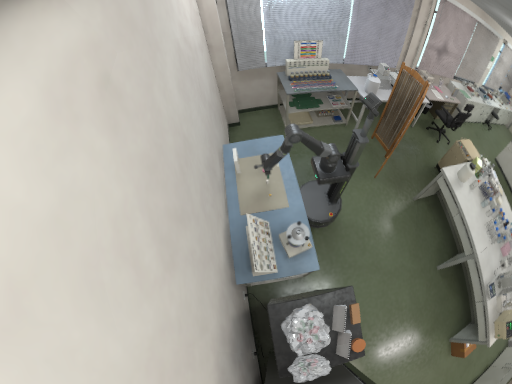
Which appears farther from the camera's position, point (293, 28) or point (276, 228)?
point (293, 28)

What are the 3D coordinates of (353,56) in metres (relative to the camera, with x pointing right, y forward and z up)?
(1.546, 2.499, 2.148)

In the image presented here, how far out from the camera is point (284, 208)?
1.725 m

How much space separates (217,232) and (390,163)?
112.06 inches

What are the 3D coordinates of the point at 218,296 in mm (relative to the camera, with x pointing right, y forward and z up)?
(-198, 975, -552)

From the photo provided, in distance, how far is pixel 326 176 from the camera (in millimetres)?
1630

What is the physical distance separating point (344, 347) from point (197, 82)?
1.932 metres

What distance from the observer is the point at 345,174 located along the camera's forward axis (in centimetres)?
162.3

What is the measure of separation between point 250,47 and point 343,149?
2024 mm

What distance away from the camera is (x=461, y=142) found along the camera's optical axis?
195.6 cm

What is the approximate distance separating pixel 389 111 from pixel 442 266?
2.267 m

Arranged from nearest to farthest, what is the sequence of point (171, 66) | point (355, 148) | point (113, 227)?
point (113, 227)
point (171, 66)
point (355, 148)

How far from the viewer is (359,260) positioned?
2.131 metres

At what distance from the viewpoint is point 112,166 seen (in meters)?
0.363

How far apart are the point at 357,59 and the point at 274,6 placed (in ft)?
5.258

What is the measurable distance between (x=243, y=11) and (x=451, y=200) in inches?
133.40

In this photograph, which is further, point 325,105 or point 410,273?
point 325,105

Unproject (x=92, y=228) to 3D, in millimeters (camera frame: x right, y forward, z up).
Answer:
(-288, 277, -64)

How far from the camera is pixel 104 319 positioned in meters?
0.236

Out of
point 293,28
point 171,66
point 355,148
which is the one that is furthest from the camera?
point 293,28

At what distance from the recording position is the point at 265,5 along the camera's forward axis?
178.3cm

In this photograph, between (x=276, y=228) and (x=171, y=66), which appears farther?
(x=276, y=228)

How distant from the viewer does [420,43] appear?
81.64 inches
